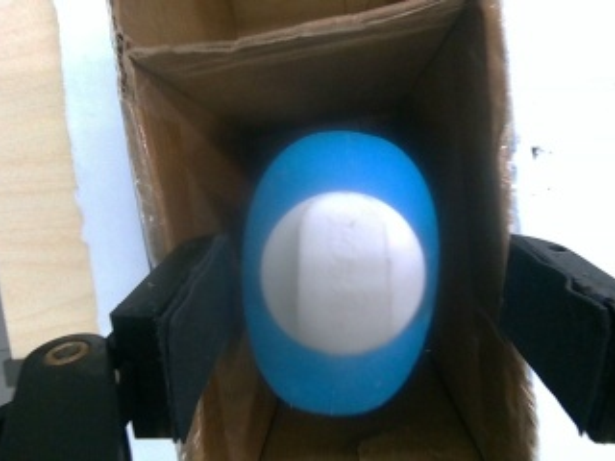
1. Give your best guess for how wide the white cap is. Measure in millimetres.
31 mm.
